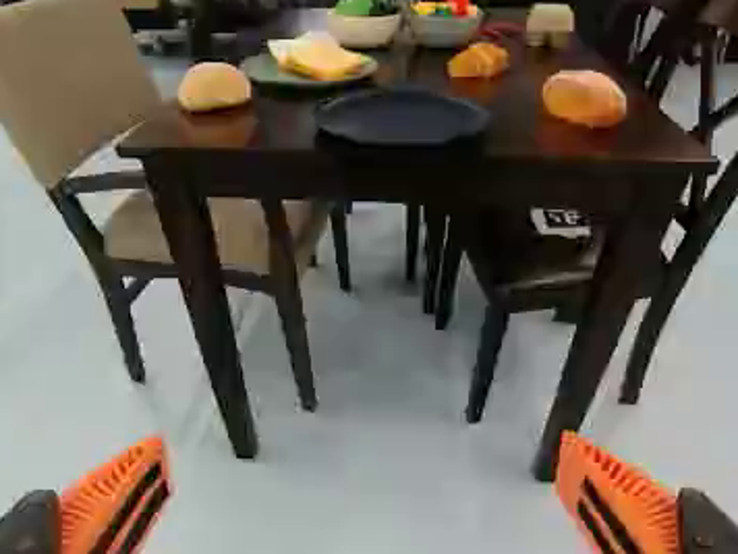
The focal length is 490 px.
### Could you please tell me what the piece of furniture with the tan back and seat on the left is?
A chair

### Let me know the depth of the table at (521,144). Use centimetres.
66.3

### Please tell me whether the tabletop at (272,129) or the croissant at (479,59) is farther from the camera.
croissant

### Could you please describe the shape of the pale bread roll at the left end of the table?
Rounded, like a dome

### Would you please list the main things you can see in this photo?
A dark wooden table with bread, plates and bowls of food on it, chairs around it, and two orange gripper fingers.

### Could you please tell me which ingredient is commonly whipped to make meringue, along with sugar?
Egg whites

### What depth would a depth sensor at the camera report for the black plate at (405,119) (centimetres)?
73.3

